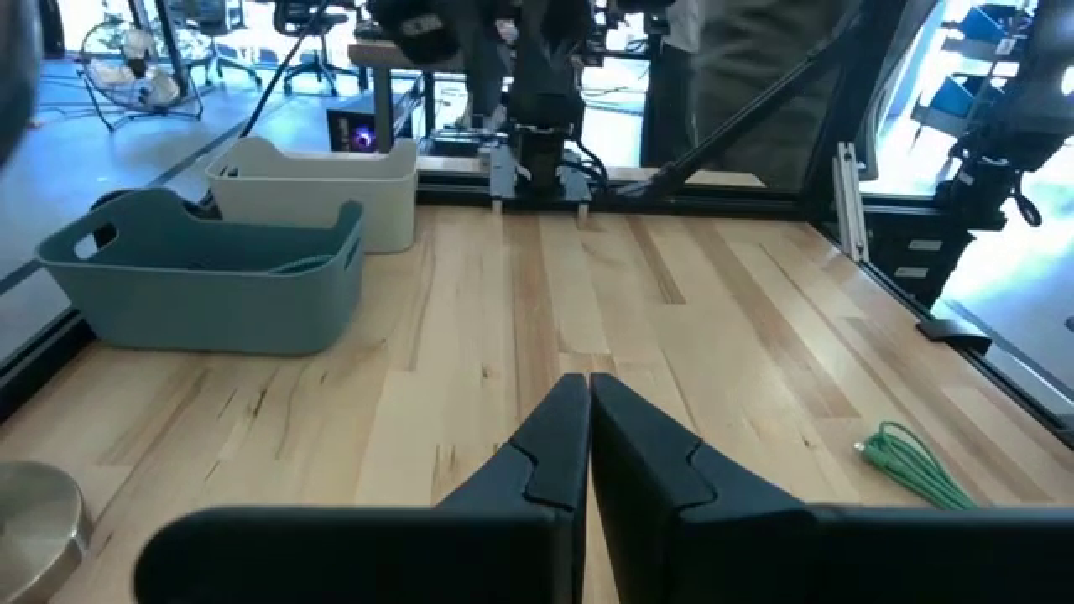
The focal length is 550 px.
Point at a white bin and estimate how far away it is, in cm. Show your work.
Location: (277, 187)
Opposite edges: (211, 192), (414, 196)
Apparent span = sqrt((414 - 211)**2 + (196 - 192)**2) = 203 px
True span ~ 18.2 cm
Depth = focal length * true span / apparent span = 550 * 18.2 / 203 = 49.3 cm
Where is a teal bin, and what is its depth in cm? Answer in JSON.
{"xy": [195, 284], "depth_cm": 36.6}
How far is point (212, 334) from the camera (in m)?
0.40
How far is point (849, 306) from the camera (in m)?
0.55
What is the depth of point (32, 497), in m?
0.28
